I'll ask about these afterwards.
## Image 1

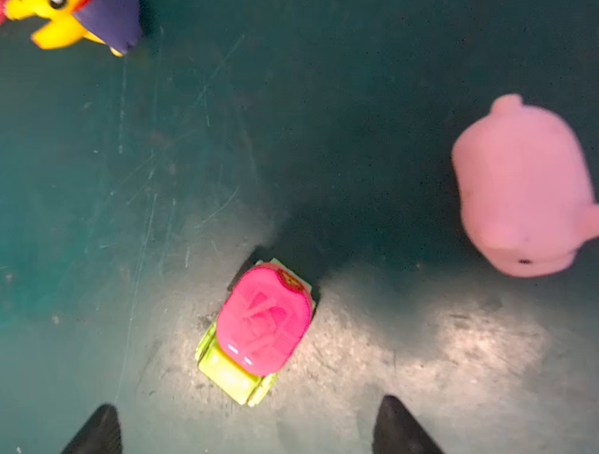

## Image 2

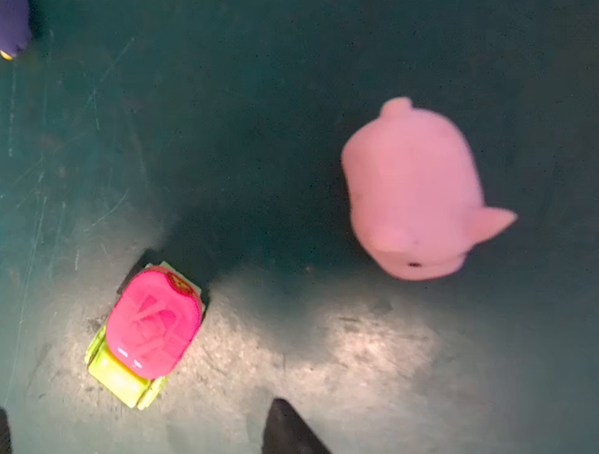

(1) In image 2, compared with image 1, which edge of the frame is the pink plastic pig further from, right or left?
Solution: right
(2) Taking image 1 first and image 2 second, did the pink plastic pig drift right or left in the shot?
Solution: left
